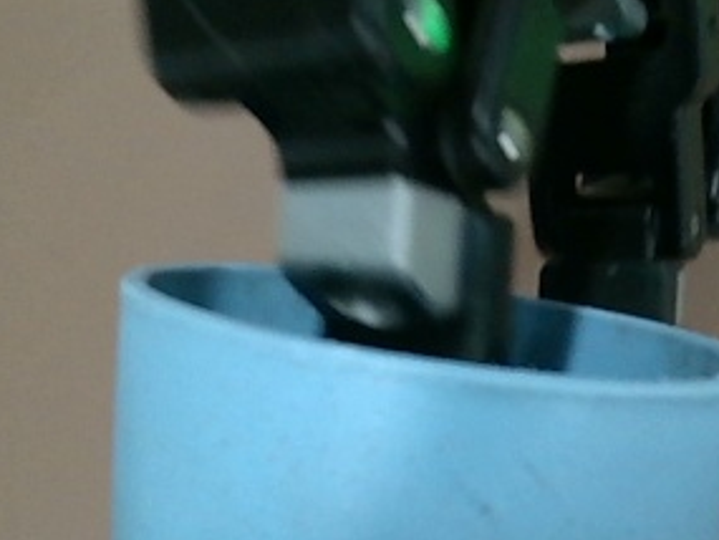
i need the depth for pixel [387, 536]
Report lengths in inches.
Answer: 3.2 in
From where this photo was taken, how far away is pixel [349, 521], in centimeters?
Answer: 8.3 cm
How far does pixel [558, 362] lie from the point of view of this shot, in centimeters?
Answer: 14.4 cm
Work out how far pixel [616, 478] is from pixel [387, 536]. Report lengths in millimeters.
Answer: 21 mm
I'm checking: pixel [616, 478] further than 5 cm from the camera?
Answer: yes
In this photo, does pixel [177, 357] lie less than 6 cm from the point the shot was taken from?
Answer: no
